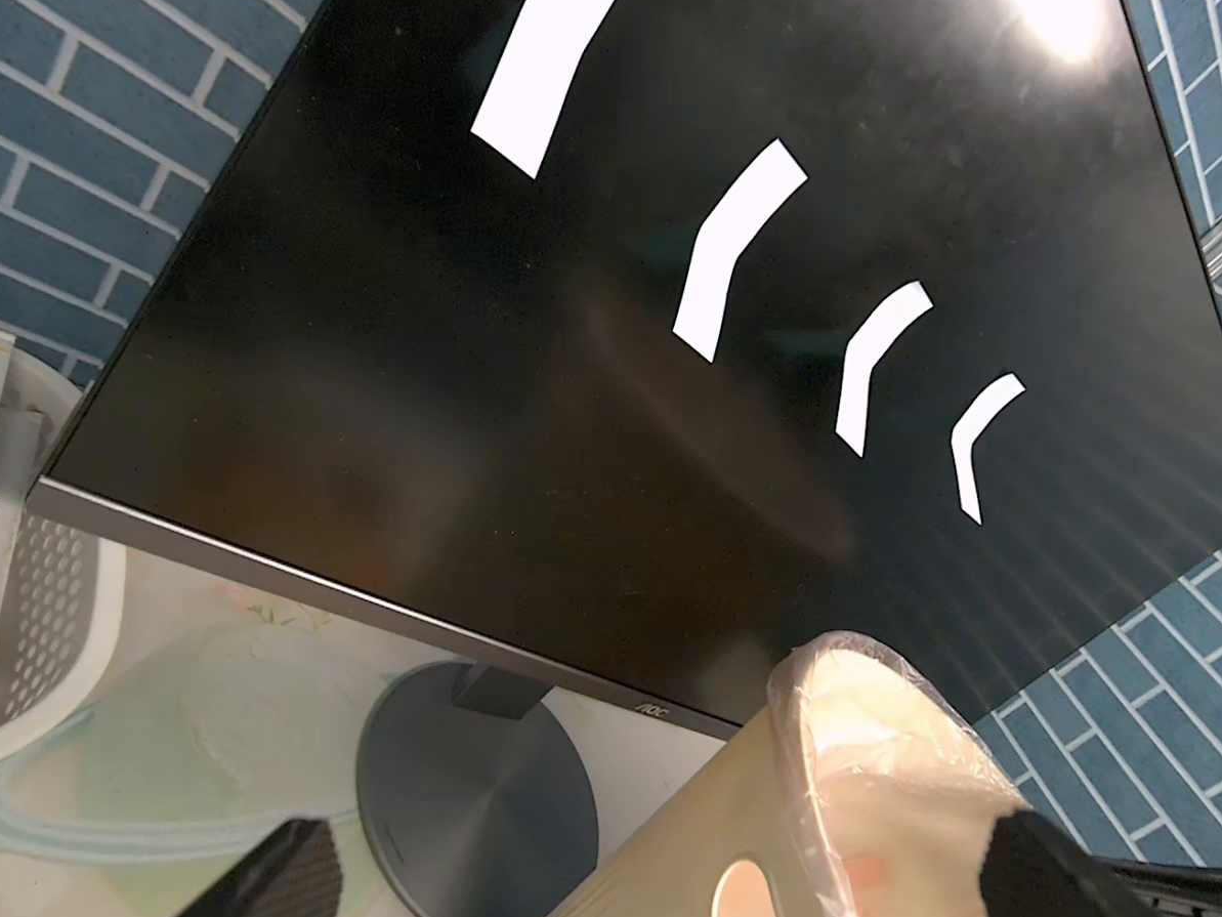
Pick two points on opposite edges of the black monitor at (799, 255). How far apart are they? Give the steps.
Actual size ~ 40.5 cm
Edge pixels: (174, 255), (1198, 255)
Size in pixels = 1198 - 174 = 1024 px
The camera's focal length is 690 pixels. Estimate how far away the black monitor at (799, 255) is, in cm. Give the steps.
Distance from the camera = focal length * actual size / size in pixels = 690 * 40.5 / 1024 = 27.3 cm
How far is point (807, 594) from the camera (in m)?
0.397
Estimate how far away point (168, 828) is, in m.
0.363
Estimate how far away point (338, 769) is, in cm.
44.2
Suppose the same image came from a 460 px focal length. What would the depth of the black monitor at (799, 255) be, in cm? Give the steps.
Distance from the camera = focal length * actual size / size in pixels = 460 * 40.5 / 1024 = 18.2 cm
